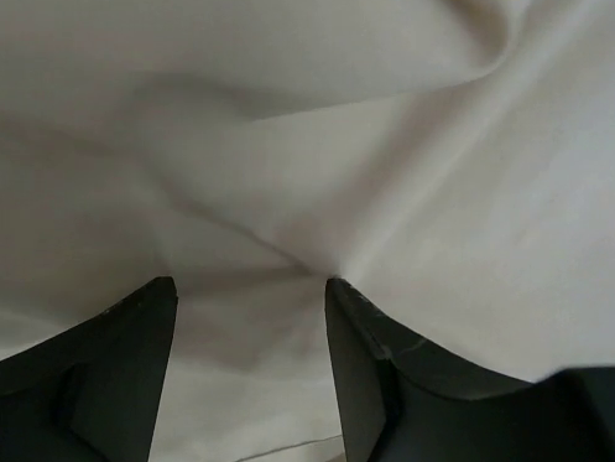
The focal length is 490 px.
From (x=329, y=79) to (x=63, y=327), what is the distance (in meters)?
0.106

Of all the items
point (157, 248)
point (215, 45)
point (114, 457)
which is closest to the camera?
point (114, 457)

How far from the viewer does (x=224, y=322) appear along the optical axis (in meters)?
0.155

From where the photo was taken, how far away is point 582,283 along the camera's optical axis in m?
0.191

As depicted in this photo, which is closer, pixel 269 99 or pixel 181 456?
pixel 269 99

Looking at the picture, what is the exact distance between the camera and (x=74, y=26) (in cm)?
10.2

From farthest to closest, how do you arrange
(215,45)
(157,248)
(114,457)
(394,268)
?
1. (394,268)
2. (157,248)
3. (215,45)
4. (114,457)

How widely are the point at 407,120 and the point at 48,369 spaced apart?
0.326ft

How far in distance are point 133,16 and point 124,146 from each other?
0.031 metres

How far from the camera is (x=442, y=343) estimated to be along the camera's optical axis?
7.33 inches

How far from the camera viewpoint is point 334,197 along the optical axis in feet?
0.450

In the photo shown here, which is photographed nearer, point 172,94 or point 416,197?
point 172,94

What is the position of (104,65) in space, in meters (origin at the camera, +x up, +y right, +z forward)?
(0.038, -0.046, 0.108)

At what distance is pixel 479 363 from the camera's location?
0.198 metres

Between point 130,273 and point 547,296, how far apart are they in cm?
15.2

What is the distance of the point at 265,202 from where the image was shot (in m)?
0.133

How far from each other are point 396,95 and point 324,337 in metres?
0.087

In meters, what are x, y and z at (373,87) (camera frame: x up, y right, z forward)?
(0.035, 0.016, 0.119)

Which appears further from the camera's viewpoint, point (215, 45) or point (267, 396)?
point (267, 396)

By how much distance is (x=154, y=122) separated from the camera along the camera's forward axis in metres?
0.117

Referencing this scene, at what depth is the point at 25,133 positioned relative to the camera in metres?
0.113

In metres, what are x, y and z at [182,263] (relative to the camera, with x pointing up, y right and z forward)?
(-0.010, -0.037, 0.141)

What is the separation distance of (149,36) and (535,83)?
10.0cm
